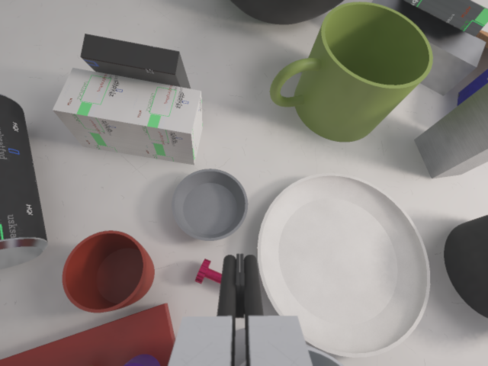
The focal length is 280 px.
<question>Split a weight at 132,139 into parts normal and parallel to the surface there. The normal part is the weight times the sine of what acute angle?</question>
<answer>0 deg</answer>
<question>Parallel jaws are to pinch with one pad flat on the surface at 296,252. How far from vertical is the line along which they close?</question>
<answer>0 deg</answer>
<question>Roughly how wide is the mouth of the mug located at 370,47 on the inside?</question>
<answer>93mm</answer>
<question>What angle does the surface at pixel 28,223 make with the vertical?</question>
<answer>25 deg</answer>
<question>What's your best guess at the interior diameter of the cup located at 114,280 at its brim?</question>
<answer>47mm</answer>
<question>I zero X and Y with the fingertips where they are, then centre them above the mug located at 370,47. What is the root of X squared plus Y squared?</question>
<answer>220mm</answer>
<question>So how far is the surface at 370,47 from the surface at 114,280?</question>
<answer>329mm</answer>
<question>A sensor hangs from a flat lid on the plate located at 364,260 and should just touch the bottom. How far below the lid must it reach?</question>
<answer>13mm</answer>
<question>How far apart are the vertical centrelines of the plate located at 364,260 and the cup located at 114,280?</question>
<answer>181mm</answer>
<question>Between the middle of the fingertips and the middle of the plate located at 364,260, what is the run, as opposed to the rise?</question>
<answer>97mm</answer>
